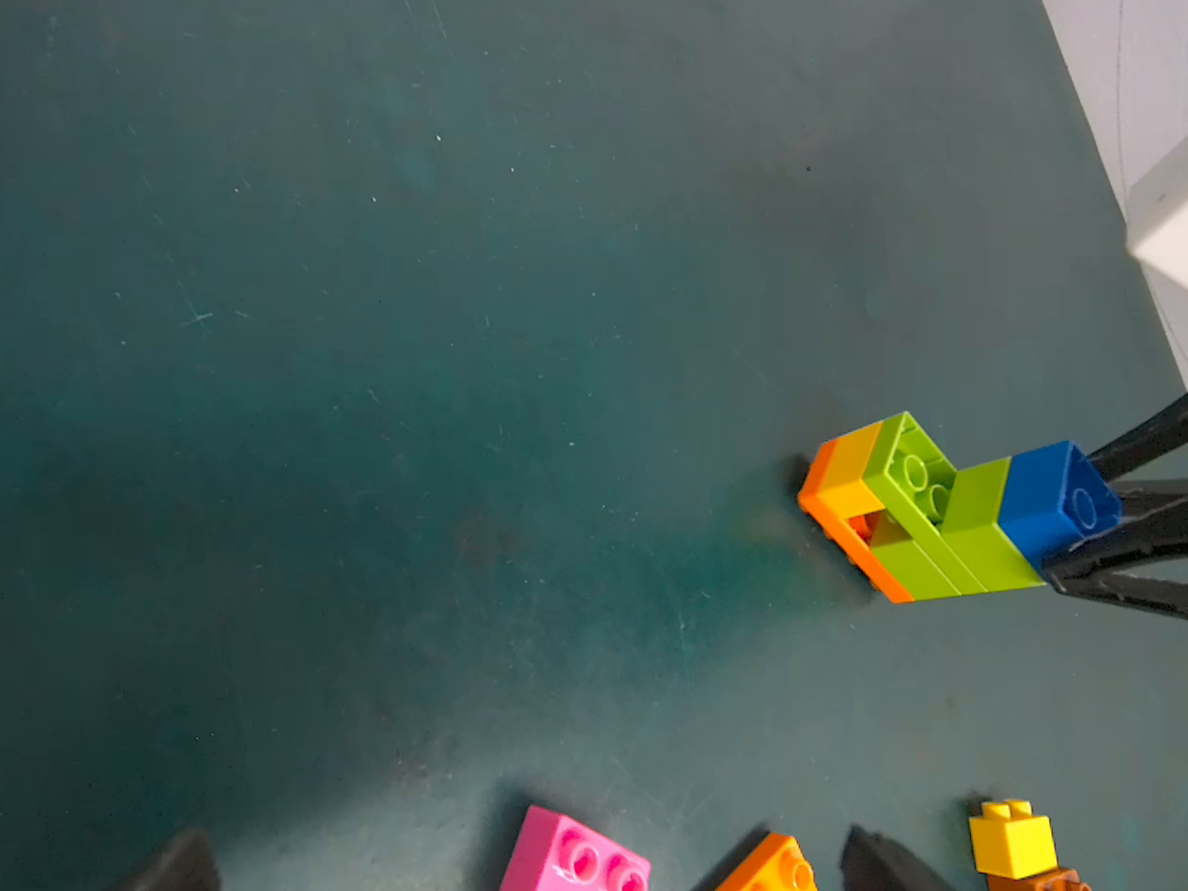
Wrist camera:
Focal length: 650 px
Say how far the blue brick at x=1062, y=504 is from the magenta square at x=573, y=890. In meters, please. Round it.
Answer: 0.18 m
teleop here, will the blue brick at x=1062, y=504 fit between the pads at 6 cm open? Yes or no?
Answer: yes
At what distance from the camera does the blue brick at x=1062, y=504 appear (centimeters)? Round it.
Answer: 20 cm
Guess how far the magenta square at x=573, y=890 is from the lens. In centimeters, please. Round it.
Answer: 16 cm
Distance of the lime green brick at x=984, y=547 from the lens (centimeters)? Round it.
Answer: 22 cm
